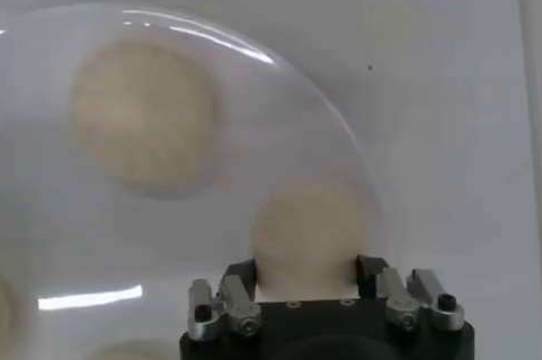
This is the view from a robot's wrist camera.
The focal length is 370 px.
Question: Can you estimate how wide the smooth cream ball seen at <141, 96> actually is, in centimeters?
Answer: About 8.9 cm

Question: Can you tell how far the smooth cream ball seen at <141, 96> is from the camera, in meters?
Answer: About 0.225 m

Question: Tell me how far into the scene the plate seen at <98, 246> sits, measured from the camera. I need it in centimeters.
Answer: About 24.9 cm

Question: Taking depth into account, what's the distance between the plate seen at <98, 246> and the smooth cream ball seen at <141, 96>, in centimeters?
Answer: About 10.6 cm

